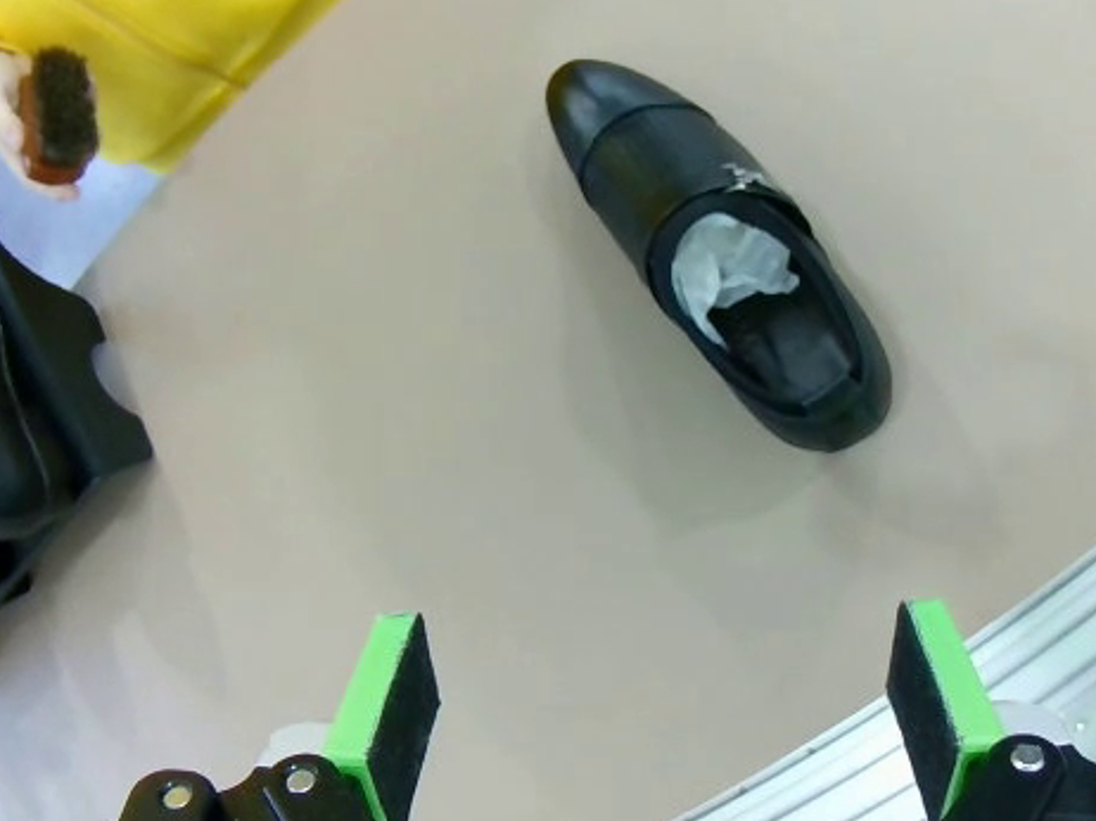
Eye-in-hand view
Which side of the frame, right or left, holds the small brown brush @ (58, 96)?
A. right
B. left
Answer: B.
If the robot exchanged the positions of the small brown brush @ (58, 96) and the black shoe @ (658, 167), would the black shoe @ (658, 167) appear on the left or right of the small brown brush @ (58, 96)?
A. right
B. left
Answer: B.
